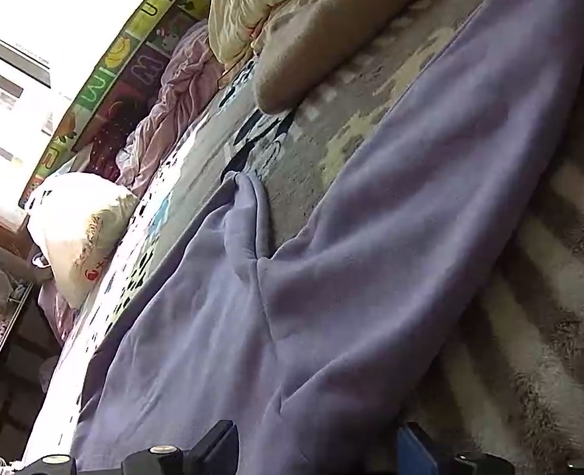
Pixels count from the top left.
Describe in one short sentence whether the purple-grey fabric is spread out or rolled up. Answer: The purple-grey fabric is spread out, with a few creases and folds.
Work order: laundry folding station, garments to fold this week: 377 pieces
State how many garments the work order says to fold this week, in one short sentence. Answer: The work order says to fold 377 pieces this week.
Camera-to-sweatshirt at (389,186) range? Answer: 0.21 meters
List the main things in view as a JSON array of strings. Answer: ["purple-grey garment", "patterned blanket", "white pillow-like object", "crumpled pink fabric", "beige fabric", "colourful banner with letters", "dark gripper fingers"]
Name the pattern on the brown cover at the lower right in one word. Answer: Striped
